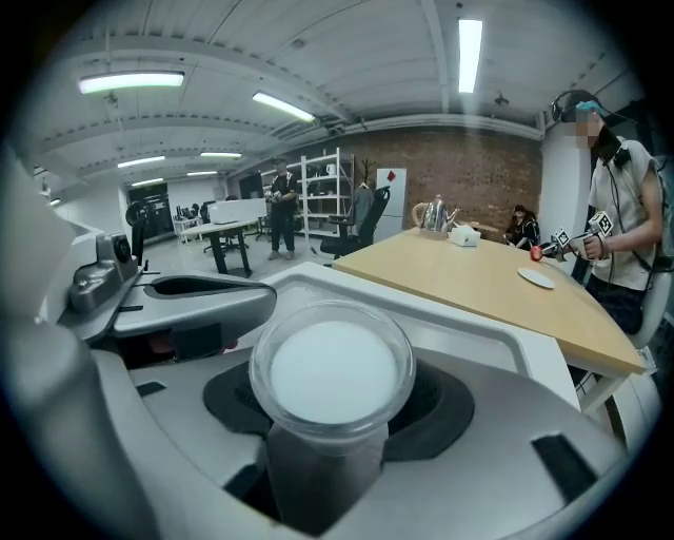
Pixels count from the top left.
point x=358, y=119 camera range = 9.0 ft
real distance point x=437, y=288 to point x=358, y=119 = 13.3 ft
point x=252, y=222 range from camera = 5.6 ft
